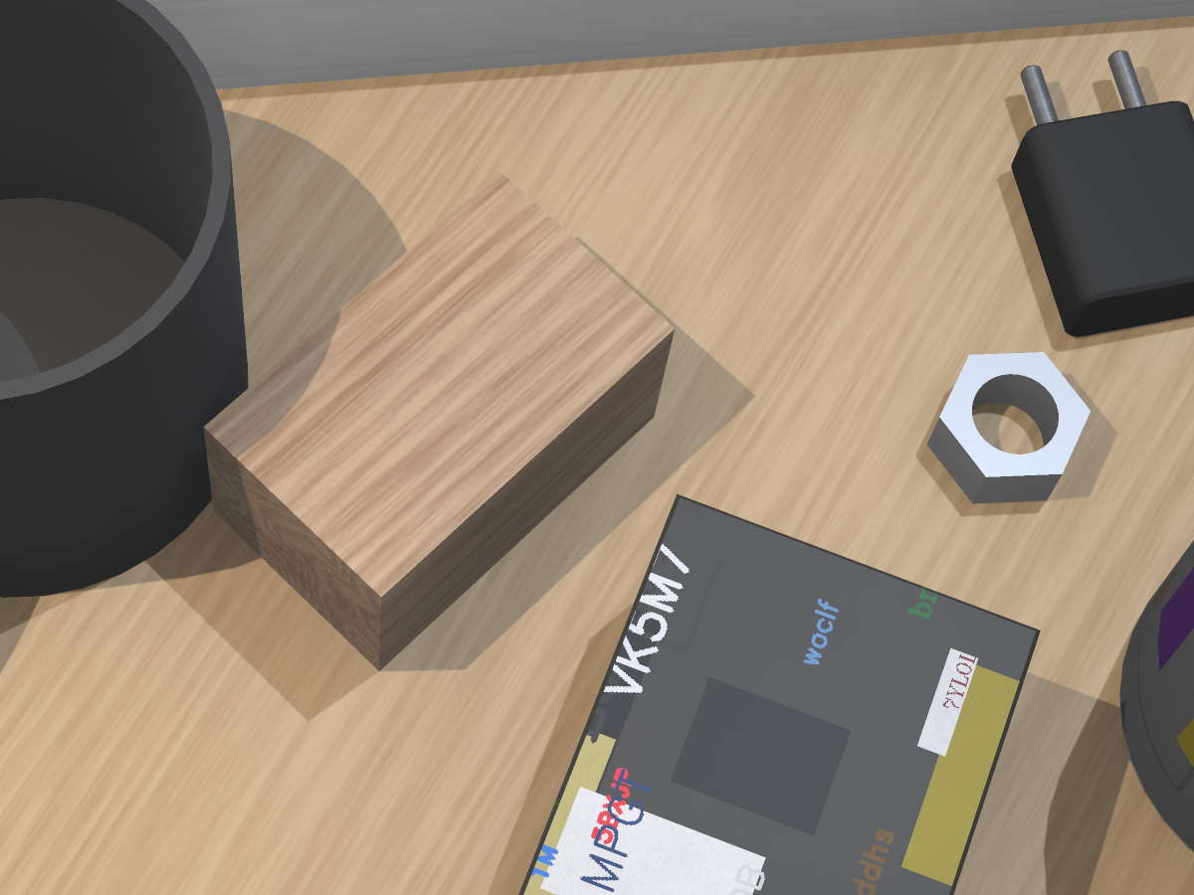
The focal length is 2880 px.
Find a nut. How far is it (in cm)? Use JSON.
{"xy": [1026, 393], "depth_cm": 56.1}
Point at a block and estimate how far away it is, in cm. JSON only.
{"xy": [437, 419], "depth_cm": 51.4}
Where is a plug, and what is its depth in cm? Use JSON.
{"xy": [1111, 206], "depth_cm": 56.6}
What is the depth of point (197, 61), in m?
0.483
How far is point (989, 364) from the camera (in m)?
0.556
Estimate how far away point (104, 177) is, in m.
0.552
